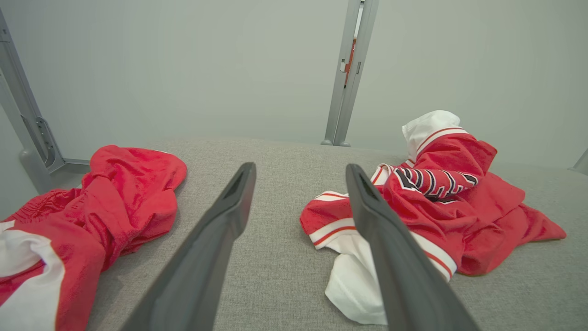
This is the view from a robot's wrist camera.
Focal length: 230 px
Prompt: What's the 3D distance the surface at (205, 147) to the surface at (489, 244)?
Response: 0.417 metres

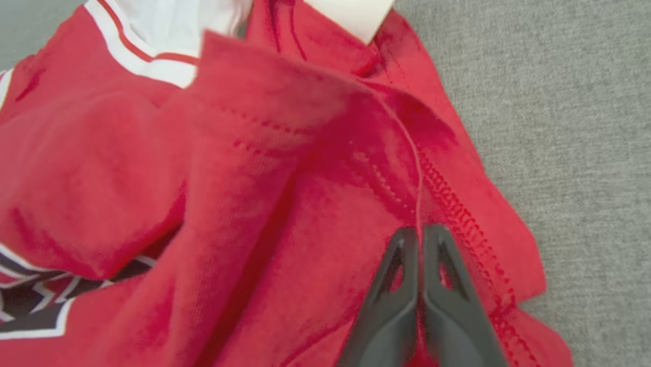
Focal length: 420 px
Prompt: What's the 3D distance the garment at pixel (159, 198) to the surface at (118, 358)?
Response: 0.046 metres

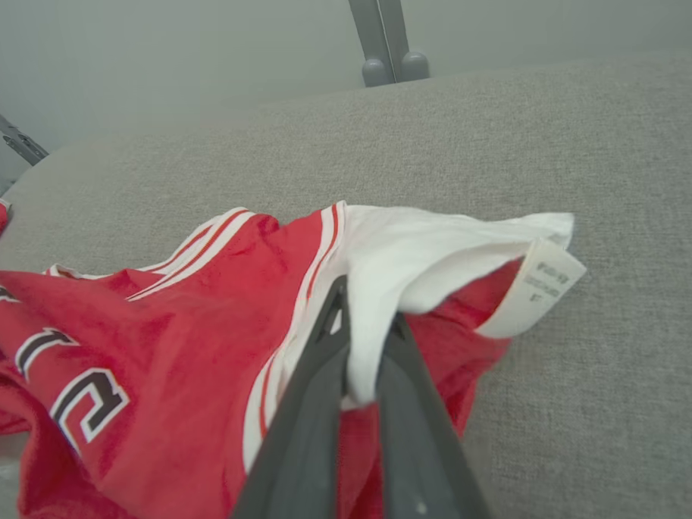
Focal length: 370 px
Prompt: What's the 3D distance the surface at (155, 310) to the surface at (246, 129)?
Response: 0.223 metres

